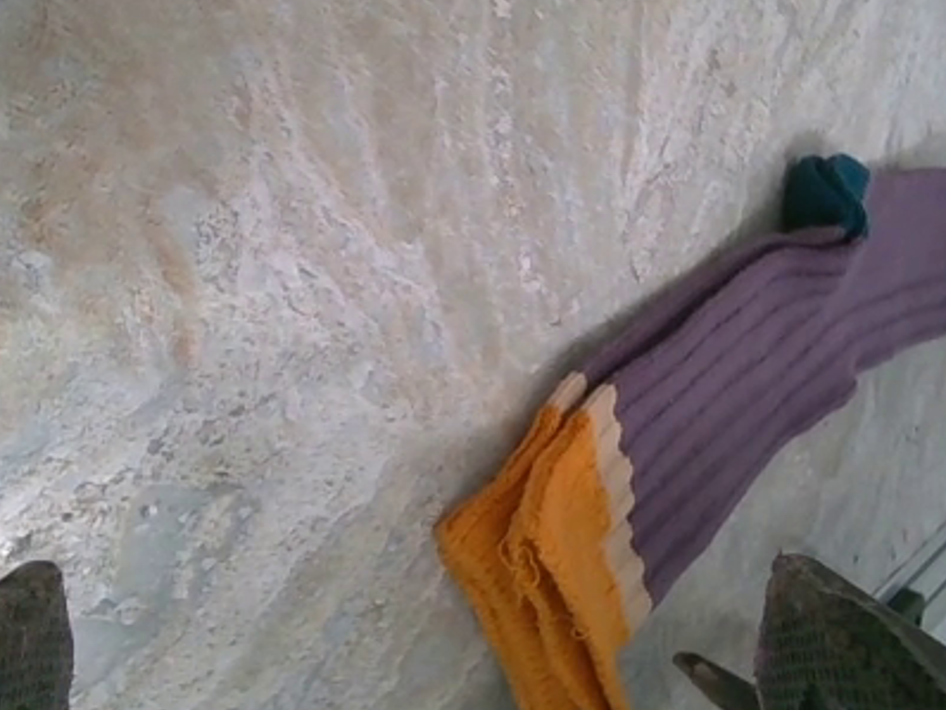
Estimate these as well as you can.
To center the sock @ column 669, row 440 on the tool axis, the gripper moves 7.3 cm right and 8.6 cm down.
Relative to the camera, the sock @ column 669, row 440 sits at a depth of 26.3 cm.
